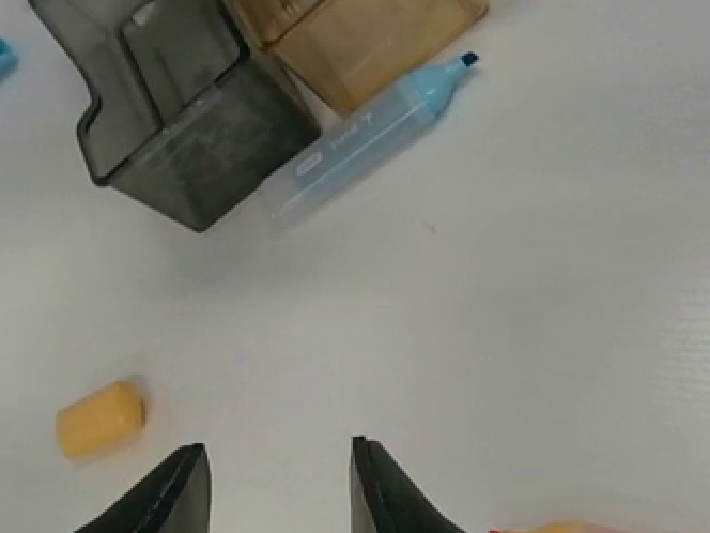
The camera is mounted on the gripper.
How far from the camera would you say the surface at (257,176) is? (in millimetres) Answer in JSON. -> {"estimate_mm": 367}
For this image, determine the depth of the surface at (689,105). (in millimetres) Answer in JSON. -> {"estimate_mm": 296}
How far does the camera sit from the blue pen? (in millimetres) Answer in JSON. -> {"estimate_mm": 340}
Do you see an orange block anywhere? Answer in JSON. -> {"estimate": true}
